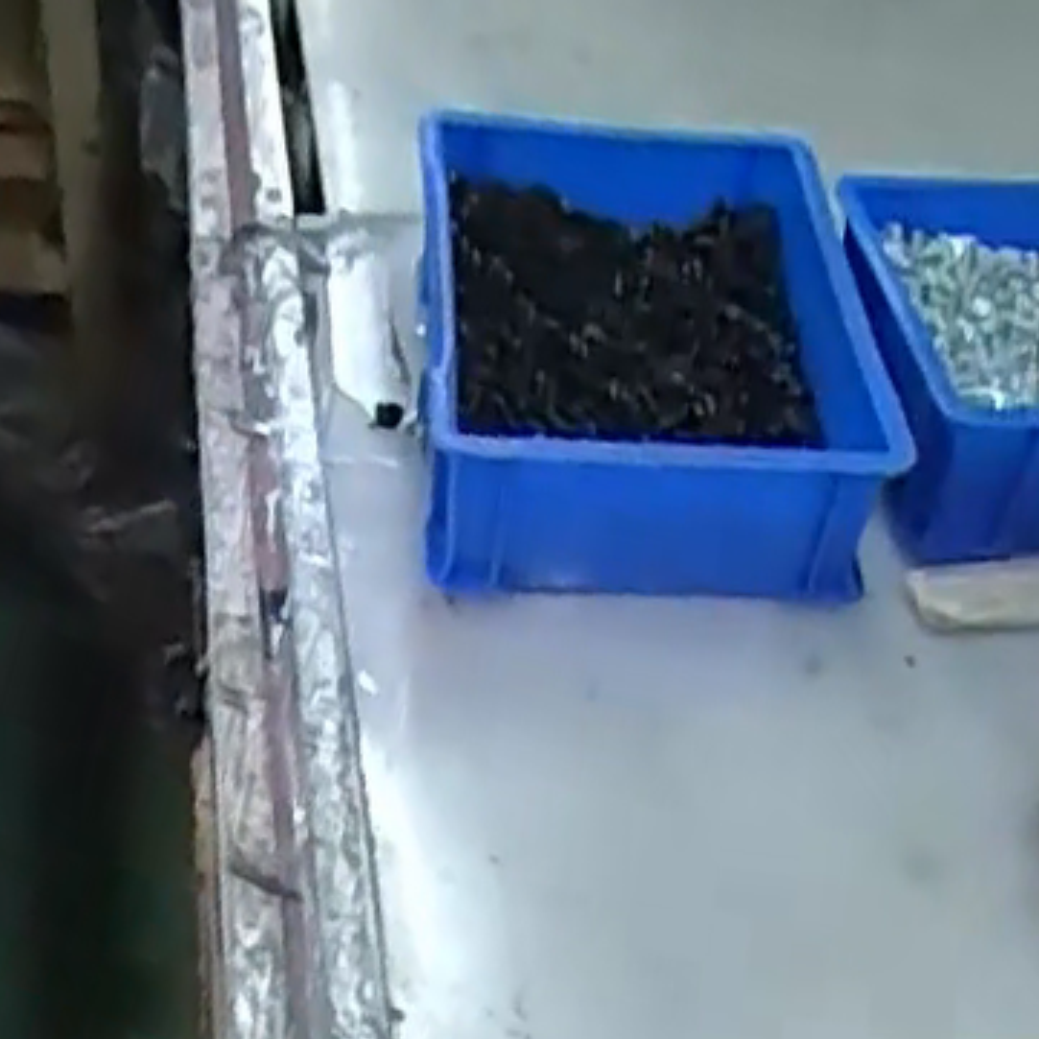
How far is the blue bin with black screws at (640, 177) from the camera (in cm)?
60.7
